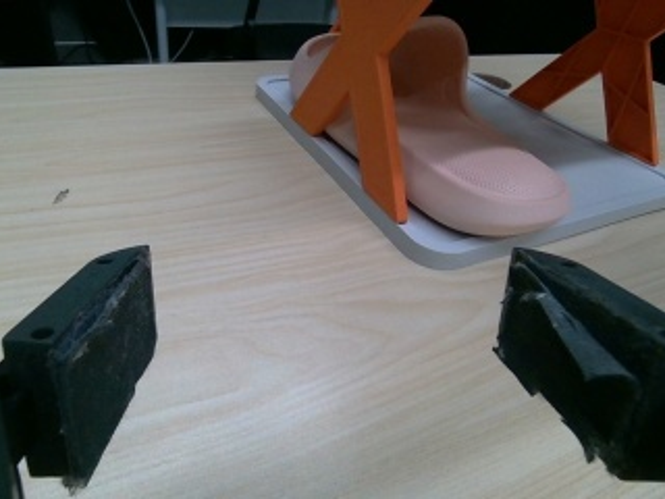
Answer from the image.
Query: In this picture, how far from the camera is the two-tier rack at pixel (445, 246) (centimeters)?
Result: 24.8 centimetres
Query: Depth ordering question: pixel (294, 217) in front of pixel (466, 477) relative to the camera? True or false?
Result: false
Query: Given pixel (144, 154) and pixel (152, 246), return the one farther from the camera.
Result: pixel (144, 154)
